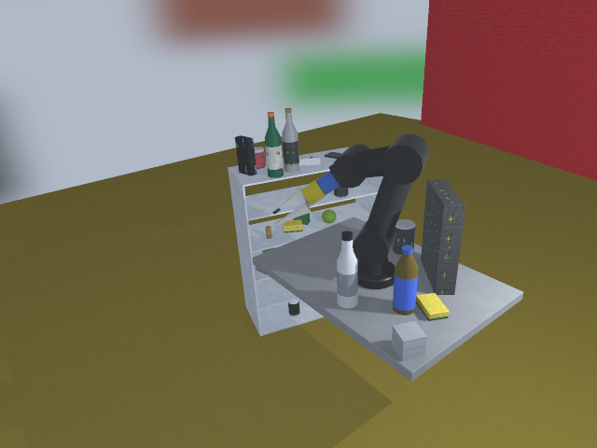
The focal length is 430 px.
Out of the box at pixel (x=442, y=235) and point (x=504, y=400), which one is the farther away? point (x=504, y=400)
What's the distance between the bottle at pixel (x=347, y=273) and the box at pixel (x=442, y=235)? 0.9 feet
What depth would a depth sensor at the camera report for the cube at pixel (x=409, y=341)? 3.4 feet
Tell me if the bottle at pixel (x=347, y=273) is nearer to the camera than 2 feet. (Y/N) N
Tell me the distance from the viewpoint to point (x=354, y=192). 7.6 feet
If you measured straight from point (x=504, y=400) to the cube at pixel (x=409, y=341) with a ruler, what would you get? 3.9 feet
